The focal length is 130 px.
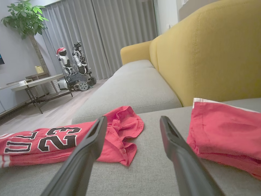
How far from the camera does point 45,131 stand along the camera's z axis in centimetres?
32.6

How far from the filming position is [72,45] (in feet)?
11.88

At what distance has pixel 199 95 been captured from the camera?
0.54 meters

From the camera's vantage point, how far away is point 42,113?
1984mm

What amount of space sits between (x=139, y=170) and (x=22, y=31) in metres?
3.75

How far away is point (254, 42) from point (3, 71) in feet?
10.98

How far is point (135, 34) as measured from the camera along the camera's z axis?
341.9cm

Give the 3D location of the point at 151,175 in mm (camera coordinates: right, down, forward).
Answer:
(34, 127, 209)

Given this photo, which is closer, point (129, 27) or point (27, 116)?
point (27, 116)

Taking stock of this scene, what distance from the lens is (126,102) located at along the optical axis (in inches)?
25.87

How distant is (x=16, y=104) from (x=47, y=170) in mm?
2538

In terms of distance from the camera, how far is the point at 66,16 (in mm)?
3435

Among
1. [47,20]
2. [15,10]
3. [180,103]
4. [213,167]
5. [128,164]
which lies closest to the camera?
[213,167]

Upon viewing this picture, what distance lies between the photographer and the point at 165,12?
218.0 centimetres

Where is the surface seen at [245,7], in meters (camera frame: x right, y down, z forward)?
(0.370, -0.291, 0.432)

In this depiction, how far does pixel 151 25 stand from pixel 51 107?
2.83 meters

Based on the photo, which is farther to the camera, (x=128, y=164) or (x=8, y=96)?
(x=8, y=96)

